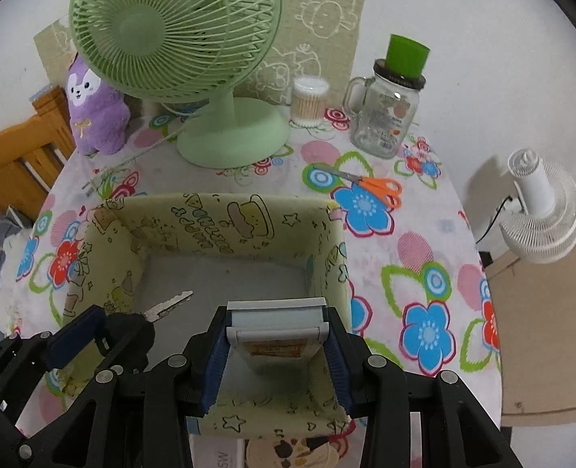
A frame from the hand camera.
Relative to the camera, is point (x=424, y=323) nearer than point (x=455, y=251)? Answer: yes
How much distance separates the camera from the floral tablecloth at (x=420, y=266)? Answer: 26.4 centimeters
Depth of point (x=95, y=317) from the viewer? Answer: 11.3 centimeters
Give me the depth of point (x=205, y=183). Answer: 30.8 centimeters
depth of point (x=183, y=205) Answer: 17.6 centimeters
Range to point (x=379, y=67)? Answer: 25.1 centimeters
From the camera, how far is point (x=225, y=297)? Answer: 22.6 centimeters
I need the actual distance from the floral tablecloth at (x=420, y=266) to point (x=183, y=205), not the on-screen one. Answer: 26.0 centimeters
